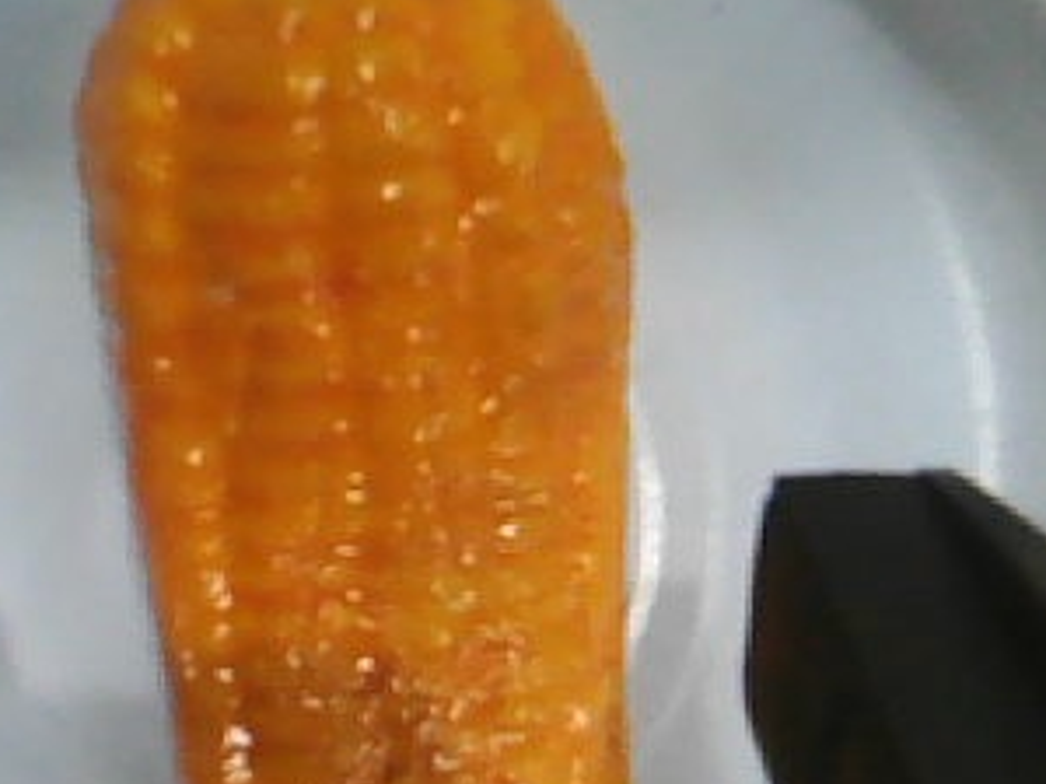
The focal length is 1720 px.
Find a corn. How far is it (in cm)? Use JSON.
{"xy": [355, 169], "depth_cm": 12.9}
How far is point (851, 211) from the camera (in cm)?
17.2
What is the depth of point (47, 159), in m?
0.17
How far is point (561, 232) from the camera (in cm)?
13.5
